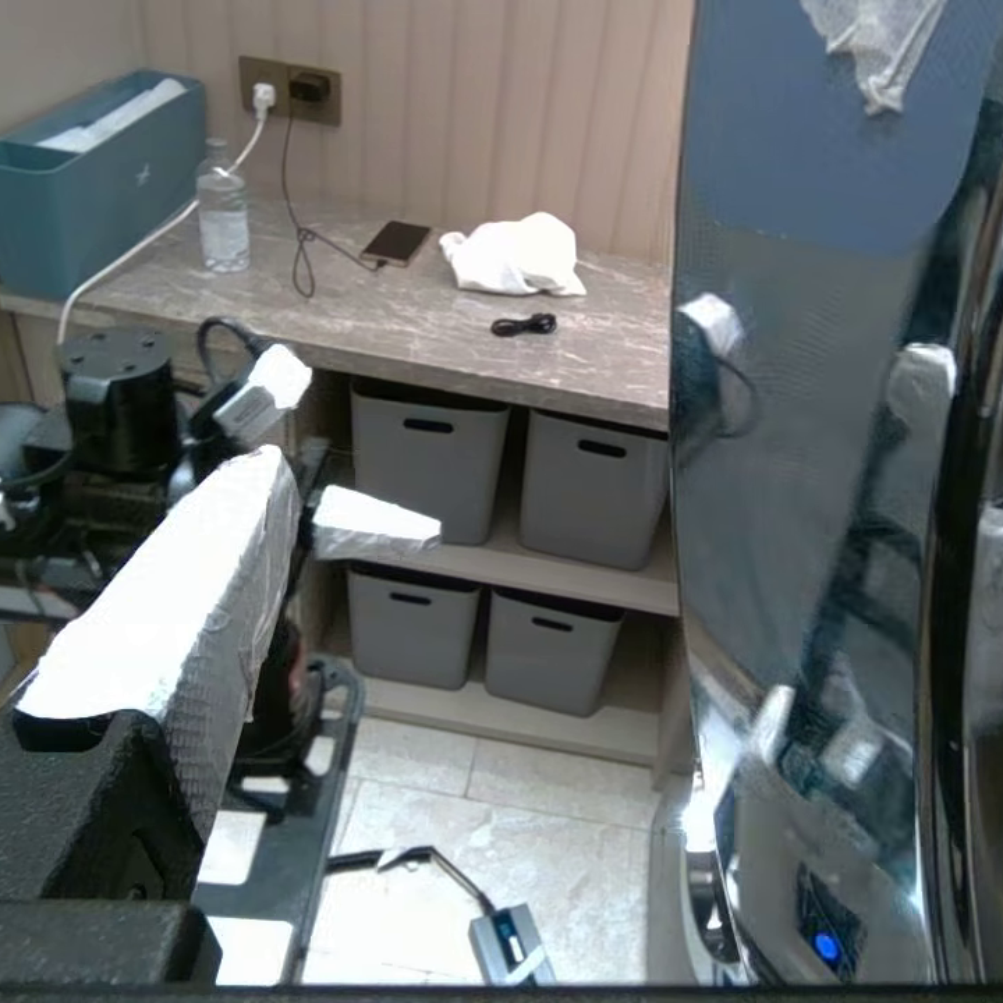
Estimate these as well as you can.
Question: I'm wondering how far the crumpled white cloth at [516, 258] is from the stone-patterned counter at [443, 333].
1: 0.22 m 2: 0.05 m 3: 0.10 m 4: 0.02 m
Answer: 1

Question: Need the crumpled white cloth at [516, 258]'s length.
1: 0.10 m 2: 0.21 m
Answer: 2

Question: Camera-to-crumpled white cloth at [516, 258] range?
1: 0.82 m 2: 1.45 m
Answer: 2

